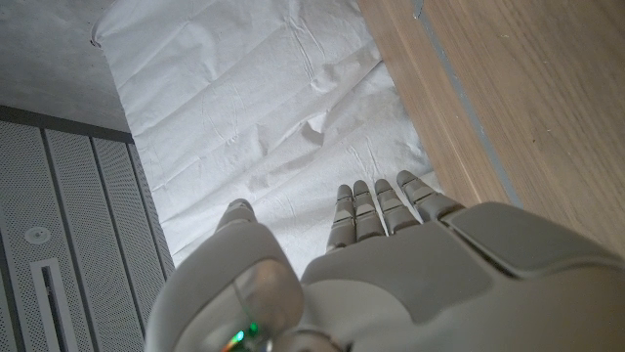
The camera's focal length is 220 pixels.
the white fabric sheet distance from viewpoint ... 66.0 cm.
